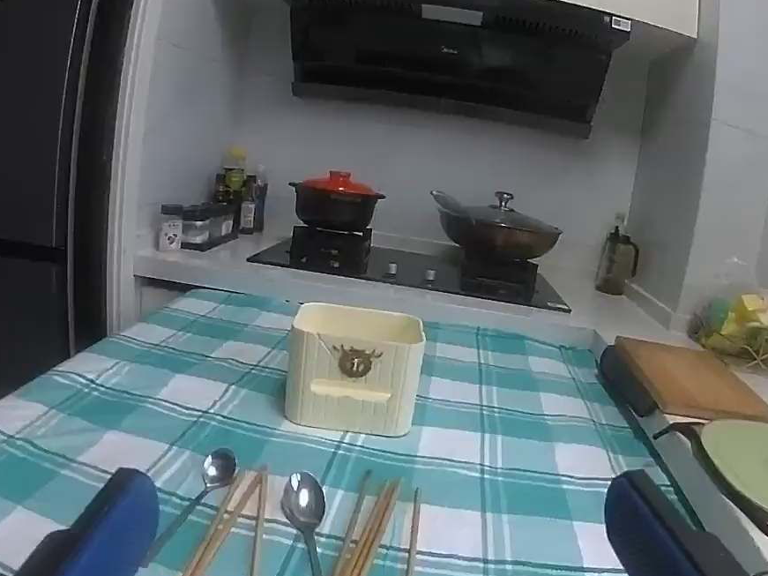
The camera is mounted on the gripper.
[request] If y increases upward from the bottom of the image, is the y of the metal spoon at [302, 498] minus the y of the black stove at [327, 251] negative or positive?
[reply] Negative
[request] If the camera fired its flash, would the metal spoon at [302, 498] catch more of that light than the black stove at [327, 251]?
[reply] Yes
